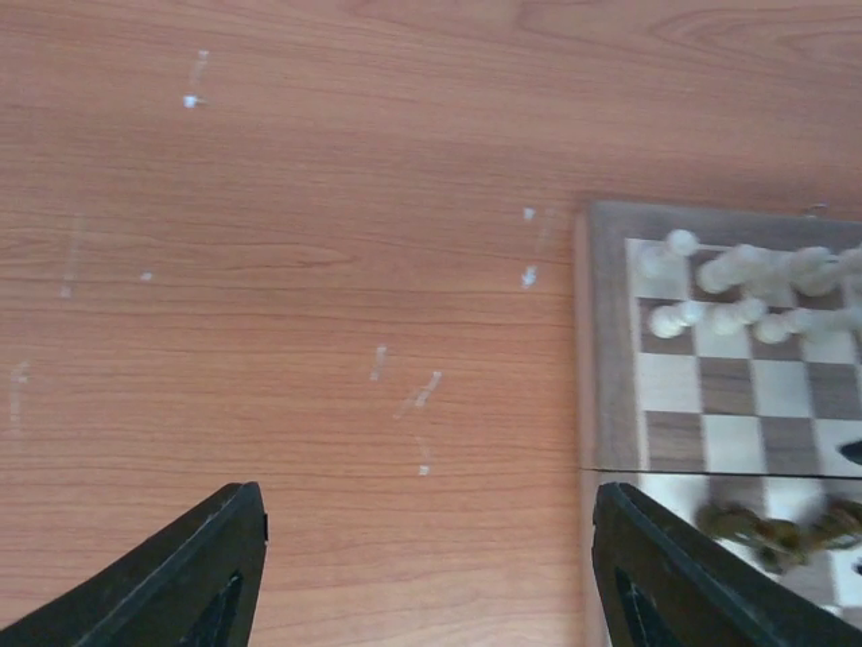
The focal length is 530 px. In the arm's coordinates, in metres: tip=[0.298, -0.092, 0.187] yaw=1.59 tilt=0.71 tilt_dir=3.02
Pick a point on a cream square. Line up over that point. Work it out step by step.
Cream square: at (783, 396)
Spot straight below the gripper: (388, 485)
Error right in the image ≈ 0.201 m
Error up in the image ≈ 0.043 m
Image right, in the arm's axes = (cos(yaw), sin(yaw)) = (cos(1.59), sin(1.59)) = (-0.019, 1.000)
Image up, in the arm's axes = (-sin(yaw), cos(yaw)) = (-1.000, -0.019)
Move = error right * image right + error up * image up = 0.201 * (-0.019, 1.000) + 0.043 * (-1.000, -0.019) = (-0.047, 0.200) m
Goal = tip + move = (0.298, -0.092) + (-0.047, 0.200) = (0.251, 0.108) m
Length of the move = sqrt((-0.047)^2 + 0.200^2) = 0.205 m
Lined up before the move (within 0.02 m)? 0.205 >= 0.02, so no
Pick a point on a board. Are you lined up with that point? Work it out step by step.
Board: at (698, 417)
Spot straight below the gripper: (388, 485)
Error right in the image ≈ 0.153 m
Error up in the image ≈ 0.033 m
Image right, in the arm's axes = (cos(yaw), sin(yaw)) = (cos(1.59), sin(1.59)) = (-0.019, 1.000)
Image up, in the arm's axes = (-sin(yaw), cos(yaw)) = (-1.000, -0.019)
Move = error right * image right + error up * image up = 0.153 * (-0.019, 1.000) + 0.033 * (-1.000, -0.019) = (-0.036, 0.152) m
Goal = tip + move = (0.298, -0.092) + (-0.036, 0.152) = (0.262, 0.060) m
Length of the move = sqrt((-0.036)^2 + 0.152^2) = 0.156 m
Lined up (within 0.02 m)? 0.156 >= 0.02, so no
